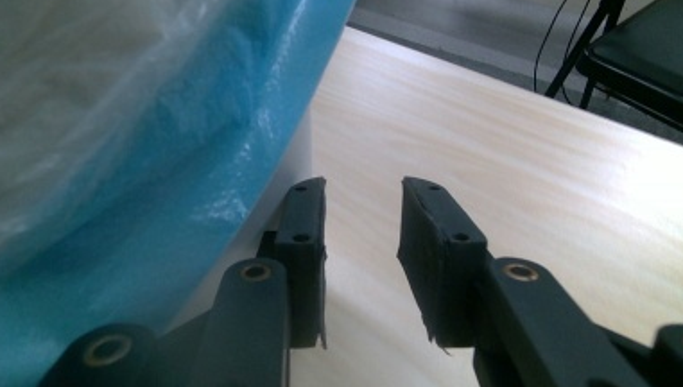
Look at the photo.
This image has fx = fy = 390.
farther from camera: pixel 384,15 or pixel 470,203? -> Pixel 384,15.
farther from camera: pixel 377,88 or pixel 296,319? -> Pixel 377,88.
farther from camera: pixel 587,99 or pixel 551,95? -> Pixel 587,99.
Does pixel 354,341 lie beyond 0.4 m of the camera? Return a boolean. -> False
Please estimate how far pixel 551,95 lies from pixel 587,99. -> 0.346 m.
